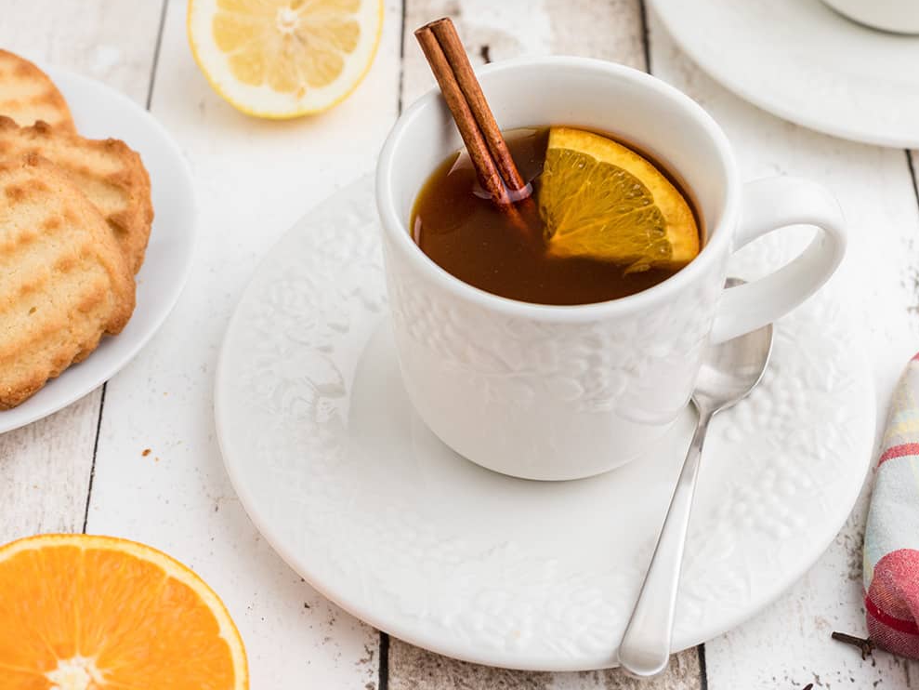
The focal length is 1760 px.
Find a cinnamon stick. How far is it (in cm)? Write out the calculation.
Location: (462, 117)
Endpoints: (422, 28), (502, 204)
Apparent size = sqrt((502 - 422)^2 + (204 - 28)^2) = 193 px
True size ≈ 4.5 cm
Distance from the camera = focal length * true size / apparent size = 1760 * 4.5 / 193 = 41.0 cm
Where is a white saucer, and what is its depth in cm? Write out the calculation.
Location: (501, 526)
Endpoints: (219, 419), (835, 531)
Apparent size = sqrt((835 - 219)^2 + (531 - 419)^2) = 626 px
True size ≈ 15.4 cm
Distance from the camera = focal length * true size / apparent size = 1760 * 15.4 / 626 = 43.3 cm
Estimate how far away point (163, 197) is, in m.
0.503
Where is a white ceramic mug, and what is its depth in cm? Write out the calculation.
Location: (584, 349)
Endpoints: (419, 412), (734, 162)
Apparent size = sqrt((734 - 419)^2 + (412 - 162)^2) = 402 px
True size ≈ 9.2 cm
Distance from the camera = focal length * true size / apparent size = 1760 * 9.2 / 402 = 40.3 cm
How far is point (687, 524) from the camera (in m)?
0.422
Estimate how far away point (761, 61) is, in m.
0.564
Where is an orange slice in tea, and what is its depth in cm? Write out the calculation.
Location: (612, 205)
Endpoints: (545, 163), (695, 255)
Apparent size = sqrt((695 - 545)^2 + (255 - 163)^2) = 176 px
True size ≈ 4.2 cm
Distance from the camera = focal length * true size / apparent size = 1760 * 4.2 / 176 = 42.0 cm
